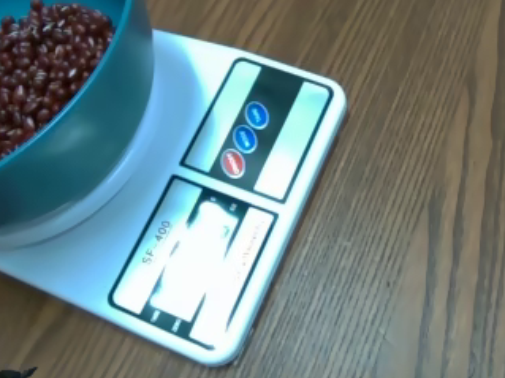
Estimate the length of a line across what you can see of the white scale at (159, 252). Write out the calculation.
True size ≈ 15.1 cm
Opposite edges: (84, 309), (204, 41)
Size in the image = √((204 - 84)² + (309 - 41)²) = 294 px
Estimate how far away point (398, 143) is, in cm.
25.8
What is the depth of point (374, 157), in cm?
25.8
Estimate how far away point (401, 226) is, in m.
0.242
